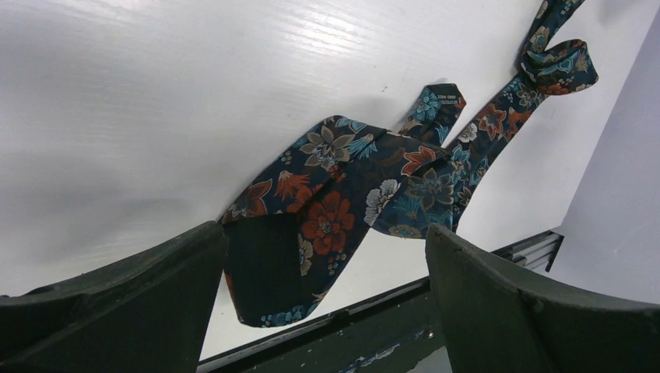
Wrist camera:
Operator: I'm trying to figure out if the surface at (355,54) or the surface at (108,273) is closer to the camera. Which?
Robot: Closer: the surface at (108,273)
Operator: Between the surface at (499,98) and the surface at (92,40), what's closest to the camera?
Robot: The surface at (92,40) is closest.
Operator: Need depth of the surface at (398,169) from the camera. Round it.
Robot: Close to 18 cm.
Operator: The surface at (499,98) to the surface at (108,273), how far? Round it.
Robot: 35 cm
